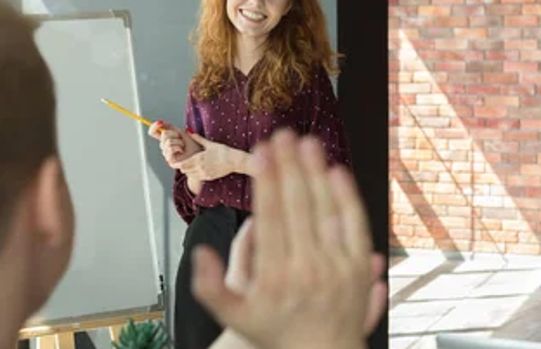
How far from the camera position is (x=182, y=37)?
12.9ft

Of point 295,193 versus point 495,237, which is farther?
point 495,237

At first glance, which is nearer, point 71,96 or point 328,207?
point 328,207

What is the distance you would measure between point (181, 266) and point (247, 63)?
2.08ft

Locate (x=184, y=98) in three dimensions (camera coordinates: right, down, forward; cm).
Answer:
(-29, -26, 394)

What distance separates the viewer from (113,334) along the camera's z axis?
364cm

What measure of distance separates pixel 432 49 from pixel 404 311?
6.64ft

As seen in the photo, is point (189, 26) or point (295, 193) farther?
point (189, 26)

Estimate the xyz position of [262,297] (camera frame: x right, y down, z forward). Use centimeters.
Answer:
(0, 7, 69)

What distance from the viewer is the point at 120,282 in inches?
143

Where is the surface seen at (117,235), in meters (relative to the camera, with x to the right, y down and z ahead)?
(-0.49, 0.19, 3.64)

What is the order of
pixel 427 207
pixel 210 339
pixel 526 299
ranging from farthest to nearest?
pixel 427 207 > pixel 526 299 > pixel 210 339

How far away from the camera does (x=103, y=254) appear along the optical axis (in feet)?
11.9

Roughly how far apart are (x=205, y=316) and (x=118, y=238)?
442 mm

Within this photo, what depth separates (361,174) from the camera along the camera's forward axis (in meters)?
3.91

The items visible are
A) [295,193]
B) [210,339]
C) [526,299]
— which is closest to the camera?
[295,193]

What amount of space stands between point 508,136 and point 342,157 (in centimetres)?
434

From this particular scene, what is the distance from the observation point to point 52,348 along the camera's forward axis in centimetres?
347

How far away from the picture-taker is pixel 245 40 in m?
3.34

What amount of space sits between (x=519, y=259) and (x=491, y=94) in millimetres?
1087

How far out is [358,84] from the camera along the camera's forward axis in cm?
385

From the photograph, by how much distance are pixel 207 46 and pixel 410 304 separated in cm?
335

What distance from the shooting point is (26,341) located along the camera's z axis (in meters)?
4.22
